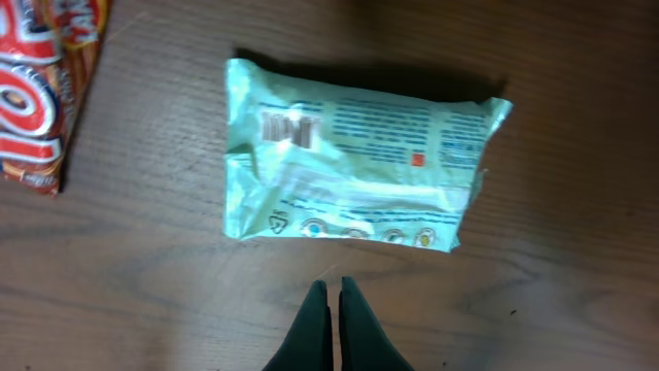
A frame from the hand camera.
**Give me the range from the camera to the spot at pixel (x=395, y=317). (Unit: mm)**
250

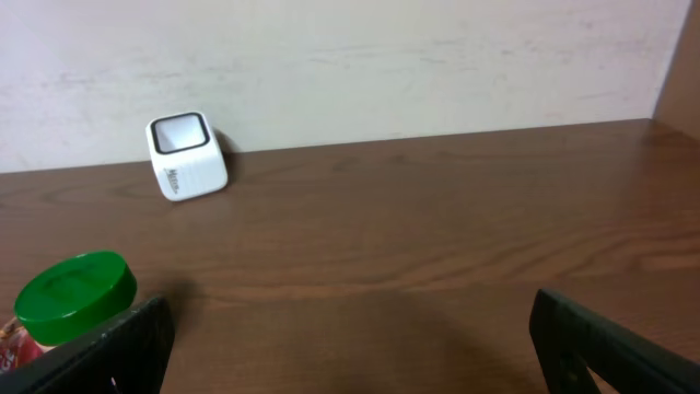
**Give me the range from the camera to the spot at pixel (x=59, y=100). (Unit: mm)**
557

